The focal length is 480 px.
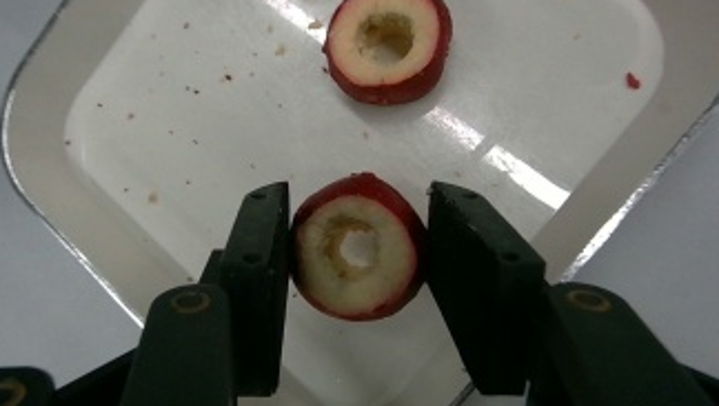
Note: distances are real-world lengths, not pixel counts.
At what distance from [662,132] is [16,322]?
0.191 m

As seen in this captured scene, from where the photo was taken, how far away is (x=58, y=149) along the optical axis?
145mm

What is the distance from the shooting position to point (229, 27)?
0.139 meters

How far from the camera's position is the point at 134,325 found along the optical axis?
0.143 m

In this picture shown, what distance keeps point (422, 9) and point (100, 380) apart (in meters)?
0.095

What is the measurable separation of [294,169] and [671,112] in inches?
3.55

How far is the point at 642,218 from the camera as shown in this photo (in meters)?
0.121

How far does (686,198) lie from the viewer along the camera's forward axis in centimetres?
12.0

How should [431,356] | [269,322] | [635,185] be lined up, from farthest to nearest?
[431,356] → [635,185] → [269,322]

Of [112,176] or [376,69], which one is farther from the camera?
[112,176]

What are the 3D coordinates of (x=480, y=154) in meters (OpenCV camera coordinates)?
(0.030, -0.013, 0.125)

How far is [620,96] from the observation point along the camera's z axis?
0.396 ft

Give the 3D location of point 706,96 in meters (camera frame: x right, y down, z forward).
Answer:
(0.071, -0.022, 0.104)

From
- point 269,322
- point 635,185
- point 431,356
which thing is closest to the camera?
point 269,322

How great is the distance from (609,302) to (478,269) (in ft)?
0.057

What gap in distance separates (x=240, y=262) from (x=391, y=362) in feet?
0.232

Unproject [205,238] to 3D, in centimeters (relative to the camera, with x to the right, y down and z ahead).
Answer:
(-4.5, 1.0, 13.7)

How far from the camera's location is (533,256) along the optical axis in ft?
0.230

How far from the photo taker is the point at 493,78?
0.126 m

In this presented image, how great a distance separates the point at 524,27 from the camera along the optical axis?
0.411ft

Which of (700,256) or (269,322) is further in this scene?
(700,256)

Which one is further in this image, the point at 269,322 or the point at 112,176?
the point at 112,176

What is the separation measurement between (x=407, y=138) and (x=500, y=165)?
2.4cm
